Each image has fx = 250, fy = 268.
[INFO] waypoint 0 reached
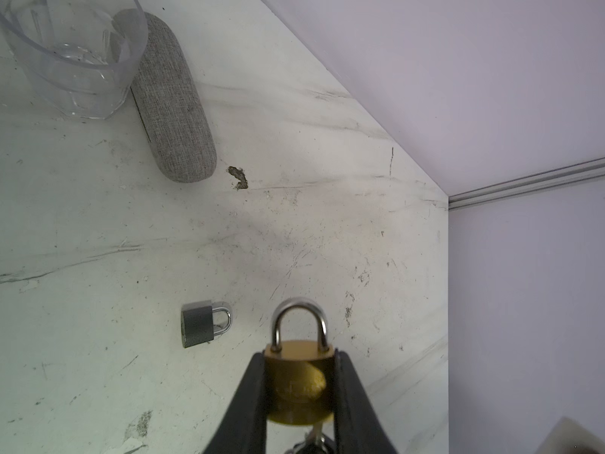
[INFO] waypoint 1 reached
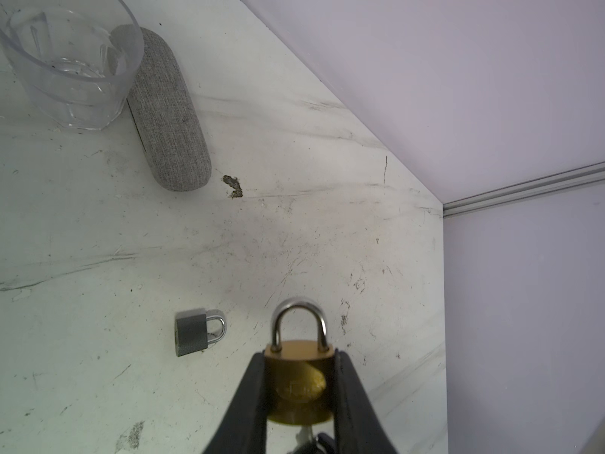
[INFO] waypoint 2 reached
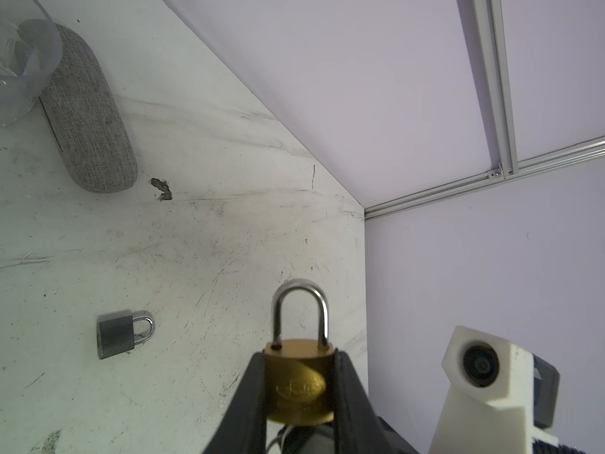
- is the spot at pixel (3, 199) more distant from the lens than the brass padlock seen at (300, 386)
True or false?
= true
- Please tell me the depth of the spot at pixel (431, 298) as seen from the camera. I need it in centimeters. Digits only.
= 68.2
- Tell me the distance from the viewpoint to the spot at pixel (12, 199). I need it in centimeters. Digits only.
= 22.3
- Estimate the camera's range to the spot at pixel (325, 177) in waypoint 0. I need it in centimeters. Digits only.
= 41.9
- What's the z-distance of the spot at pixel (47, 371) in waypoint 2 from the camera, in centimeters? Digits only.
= 21.8
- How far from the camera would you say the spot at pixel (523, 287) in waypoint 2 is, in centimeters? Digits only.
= 57.3
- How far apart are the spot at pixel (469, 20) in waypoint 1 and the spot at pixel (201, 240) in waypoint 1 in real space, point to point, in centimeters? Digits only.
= 47.8
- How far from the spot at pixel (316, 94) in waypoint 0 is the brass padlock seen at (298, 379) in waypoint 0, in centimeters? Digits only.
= 44.4
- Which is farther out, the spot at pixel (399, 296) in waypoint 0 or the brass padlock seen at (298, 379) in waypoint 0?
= spot at pixel (399, 296) in waypoint 0
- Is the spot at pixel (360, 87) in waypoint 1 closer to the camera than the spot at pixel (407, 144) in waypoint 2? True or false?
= true
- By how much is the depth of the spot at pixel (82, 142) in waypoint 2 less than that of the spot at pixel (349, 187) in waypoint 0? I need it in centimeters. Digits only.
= 21.2
